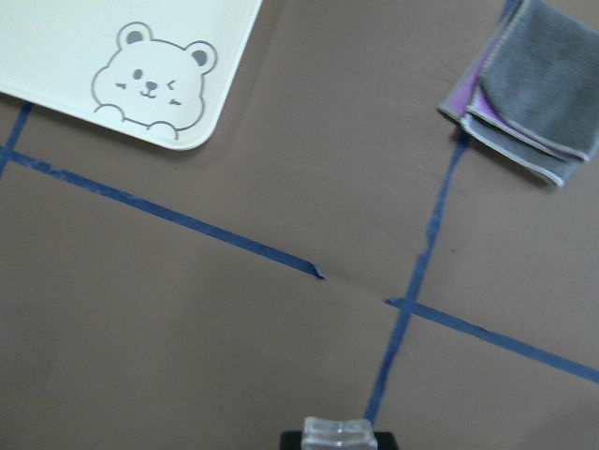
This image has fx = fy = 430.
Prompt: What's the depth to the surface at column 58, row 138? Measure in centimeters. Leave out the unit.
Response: 40.9

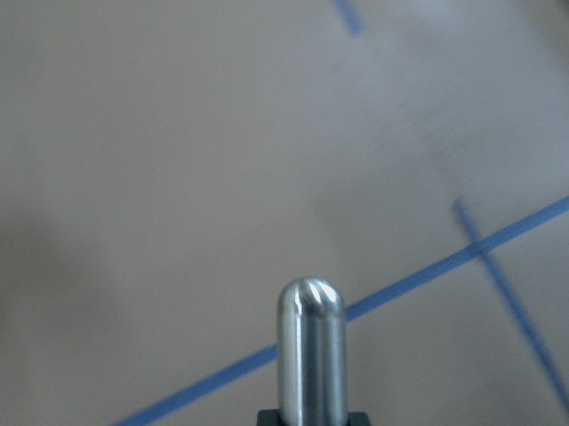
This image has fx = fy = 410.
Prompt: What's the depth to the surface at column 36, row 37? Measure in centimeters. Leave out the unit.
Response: 34.7

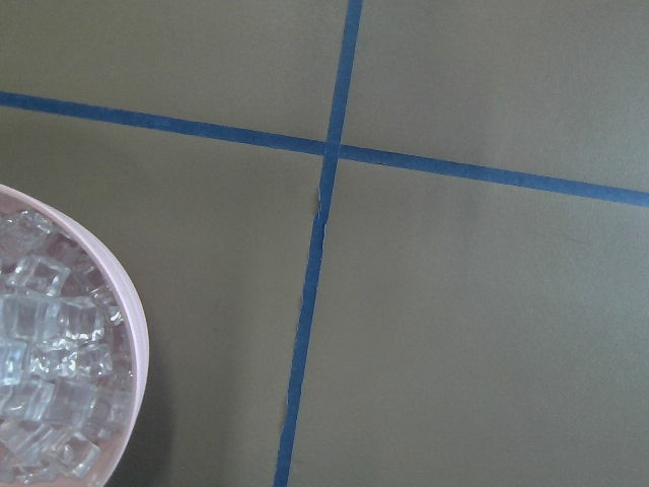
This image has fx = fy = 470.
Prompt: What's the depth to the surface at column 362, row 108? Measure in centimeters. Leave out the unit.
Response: 33.4

